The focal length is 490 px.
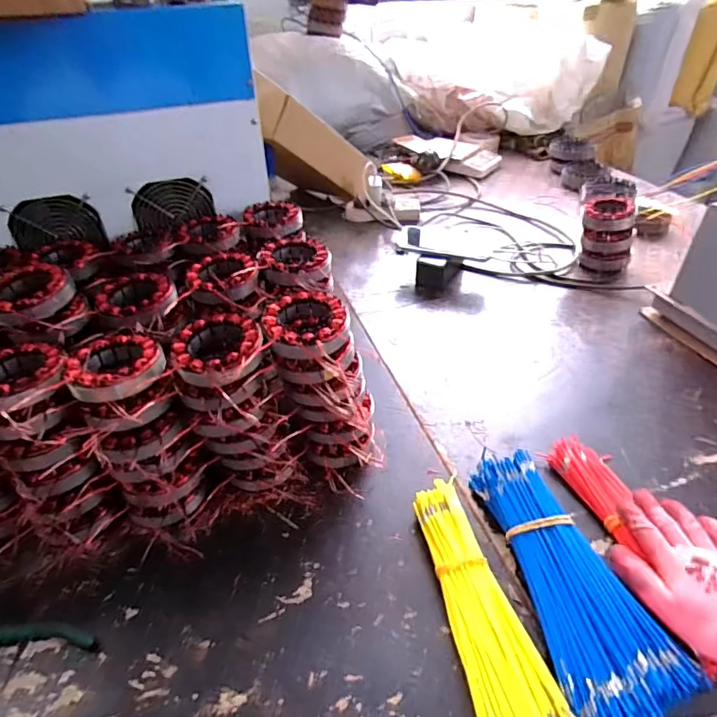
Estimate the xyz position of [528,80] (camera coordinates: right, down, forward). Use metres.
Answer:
(0.531, -0.874, 1.544)

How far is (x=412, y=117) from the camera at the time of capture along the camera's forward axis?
152.7cm

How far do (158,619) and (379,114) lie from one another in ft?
4.989

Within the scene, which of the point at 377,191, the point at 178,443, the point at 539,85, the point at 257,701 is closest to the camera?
the point at 257,701

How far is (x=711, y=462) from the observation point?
574 millimetres

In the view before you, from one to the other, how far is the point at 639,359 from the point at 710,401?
10.3 centimetres

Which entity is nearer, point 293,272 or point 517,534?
point 517,534

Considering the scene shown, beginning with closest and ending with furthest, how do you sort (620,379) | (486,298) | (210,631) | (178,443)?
(210,631) < (178,443) < (620,379) < (486,298)

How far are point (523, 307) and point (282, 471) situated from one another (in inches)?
20.68

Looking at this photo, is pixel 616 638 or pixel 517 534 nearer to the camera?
pixel 616 638

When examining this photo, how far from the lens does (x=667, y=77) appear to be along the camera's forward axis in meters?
1.655

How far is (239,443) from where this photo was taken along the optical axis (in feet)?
1.678

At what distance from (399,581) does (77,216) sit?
0.629 metres

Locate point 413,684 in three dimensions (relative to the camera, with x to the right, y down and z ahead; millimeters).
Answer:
(44, 265, 402)

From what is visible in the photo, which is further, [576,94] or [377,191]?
[576,94]

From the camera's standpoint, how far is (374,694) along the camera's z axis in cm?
39.6

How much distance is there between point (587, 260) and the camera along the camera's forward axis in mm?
940

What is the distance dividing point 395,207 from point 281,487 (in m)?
0.764

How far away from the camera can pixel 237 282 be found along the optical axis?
1.850ft

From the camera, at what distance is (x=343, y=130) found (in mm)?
1588

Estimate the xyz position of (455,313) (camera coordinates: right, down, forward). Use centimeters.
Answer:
(16.3, -7.6, 83.2)

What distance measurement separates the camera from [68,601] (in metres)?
0.462

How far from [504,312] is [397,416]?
32.4cm
